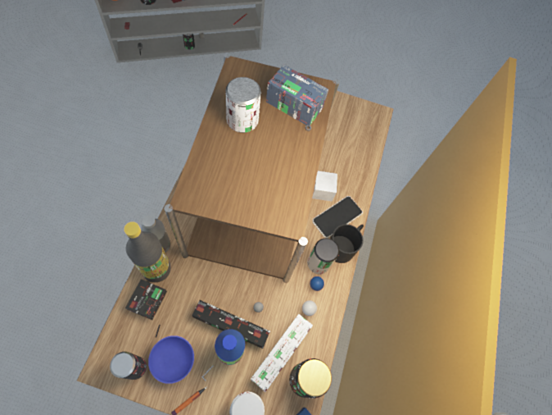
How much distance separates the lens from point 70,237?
203.2cm

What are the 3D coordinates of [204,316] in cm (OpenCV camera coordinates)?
(-18.0, 27.3, 105.1)

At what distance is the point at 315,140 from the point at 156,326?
2.025 ft

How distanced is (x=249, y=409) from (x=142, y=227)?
486 mm

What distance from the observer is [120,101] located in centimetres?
238.4

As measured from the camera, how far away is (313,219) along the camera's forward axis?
1.22m

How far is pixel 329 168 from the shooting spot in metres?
1.30

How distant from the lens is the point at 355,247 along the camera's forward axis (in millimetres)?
1176

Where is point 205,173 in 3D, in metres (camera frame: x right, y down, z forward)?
(-0.152, -0.075, 0.898)

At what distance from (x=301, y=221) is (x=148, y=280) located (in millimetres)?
488

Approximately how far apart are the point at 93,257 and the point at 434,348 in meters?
1.61

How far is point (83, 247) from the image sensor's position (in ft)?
6.62

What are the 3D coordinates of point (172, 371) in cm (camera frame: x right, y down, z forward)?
(-25.3, 39.9, 102.4)

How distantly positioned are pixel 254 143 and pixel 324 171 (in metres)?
0.41

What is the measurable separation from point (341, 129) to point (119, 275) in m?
1.28

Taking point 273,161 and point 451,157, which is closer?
point 273,161

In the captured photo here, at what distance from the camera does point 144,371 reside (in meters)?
1.01

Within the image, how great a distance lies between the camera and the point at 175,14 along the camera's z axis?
8.029 feet

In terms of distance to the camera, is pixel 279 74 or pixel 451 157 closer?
pixel 279 74

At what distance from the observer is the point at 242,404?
88.6 cm
